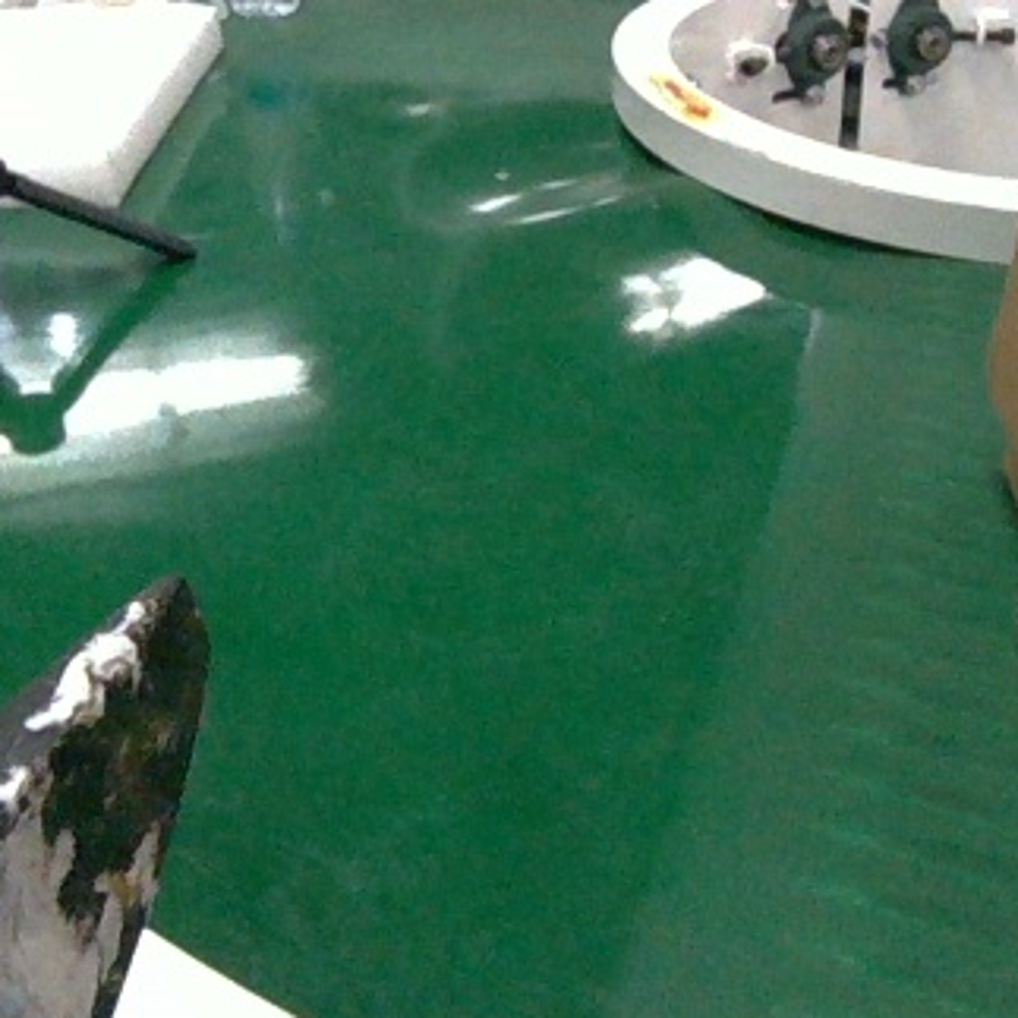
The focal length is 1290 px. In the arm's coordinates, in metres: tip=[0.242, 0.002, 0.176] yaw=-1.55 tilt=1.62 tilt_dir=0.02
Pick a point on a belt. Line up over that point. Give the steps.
Belt: at (534, 490)
Where the gripper would land: below the picture
Error right in the picture: about -0.045 m
Error up in the picture: about 0.347 m
Picture right, in the arm's axes = (cos(yaw), sin(yaw)) = (cos(-1.55), sin(-1.55)) = (0.021, -1.000)
Picture up, in the arm's axes = (-sin(yaw), cos(yaw)) = (1.000, 0.021)
Move = error right * picture right + error up * picture up = -0.045 * (0.021, -1.000) + 0.347 * (1.000, 0.021) = (0.346, 0.052) m
New position = tip + move = (0.242, 0.002) + (0.346, 0.052) = (0.588, 0.054) m
Length of the move = sqrt(0.346^2 + 0.052^2) = 0.350 m
Lined up before the move (within 0.02 m)? 0.350 >= 0.02, so no
